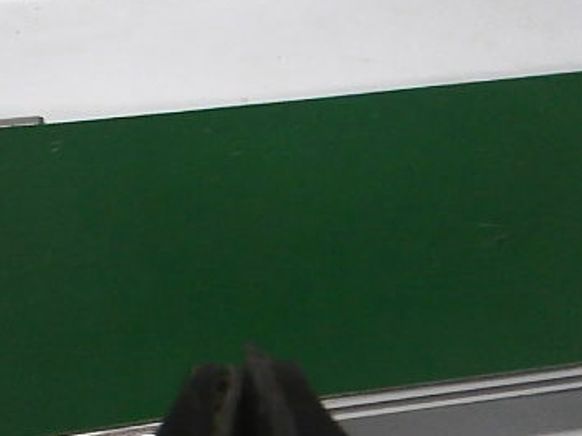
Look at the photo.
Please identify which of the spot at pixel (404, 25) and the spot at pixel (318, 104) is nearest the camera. spot at pixel (318, 104)
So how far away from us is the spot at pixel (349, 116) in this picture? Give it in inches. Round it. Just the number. 15
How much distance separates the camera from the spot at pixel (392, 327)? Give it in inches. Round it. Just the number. 13
